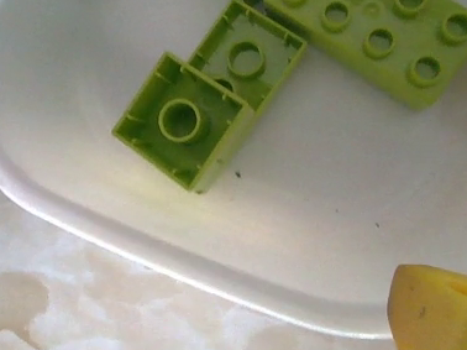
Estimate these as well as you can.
the white tray located at (66, 200) lateral offset from jaws (cm; use signs: + is left)	3.1
